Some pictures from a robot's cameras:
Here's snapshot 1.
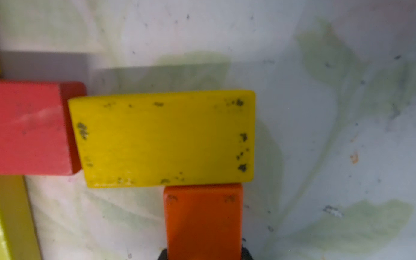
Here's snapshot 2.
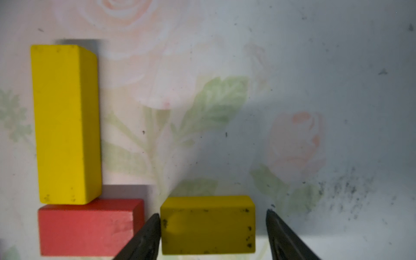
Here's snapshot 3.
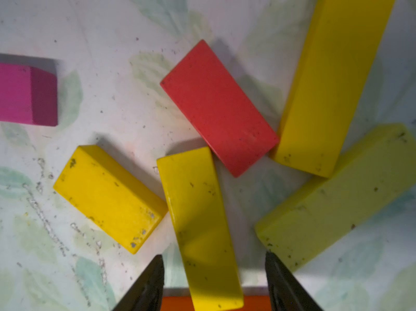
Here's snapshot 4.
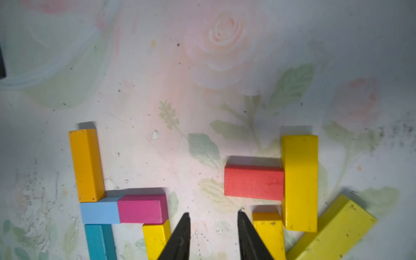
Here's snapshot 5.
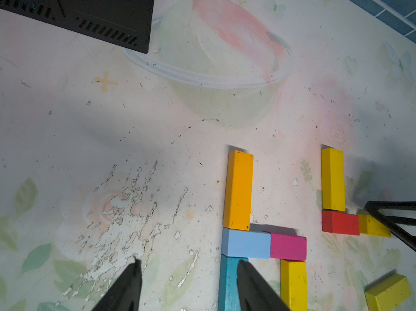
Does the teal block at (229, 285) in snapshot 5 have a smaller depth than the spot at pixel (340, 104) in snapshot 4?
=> no
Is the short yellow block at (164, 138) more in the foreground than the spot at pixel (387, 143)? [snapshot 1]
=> yes
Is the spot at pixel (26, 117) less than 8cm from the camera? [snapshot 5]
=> no
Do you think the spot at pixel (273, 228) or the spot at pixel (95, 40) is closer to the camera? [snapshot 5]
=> the spot at pixel (95, 40)
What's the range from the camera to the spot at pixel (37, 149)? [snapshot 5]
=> 15.2cm
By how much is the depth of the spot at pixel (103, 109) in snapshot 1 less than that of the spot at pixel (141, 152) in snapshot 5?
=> 12.8cm
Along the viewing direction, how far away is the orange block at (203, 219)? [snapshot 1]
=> 7.1cm
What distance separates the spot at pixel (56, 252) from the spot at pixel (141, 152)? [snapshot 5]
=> 11.9cm
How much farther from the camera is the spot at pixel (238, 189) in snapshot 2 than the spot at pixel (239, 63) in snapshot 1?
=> 2.9cm
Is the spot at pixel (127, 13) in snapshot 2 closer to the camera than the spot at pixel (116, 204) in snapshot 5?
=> yes
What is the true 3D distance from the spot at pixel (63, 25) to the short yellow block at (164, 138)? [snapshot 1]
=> 5.2cm
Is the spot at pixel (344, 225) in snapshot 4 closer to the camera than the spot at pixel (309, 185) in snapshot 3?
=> no
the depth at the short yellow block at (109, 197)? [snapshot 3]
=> 9.7cm
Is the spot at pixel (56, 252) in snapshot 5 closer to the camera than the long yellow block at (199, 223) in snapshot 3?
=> no
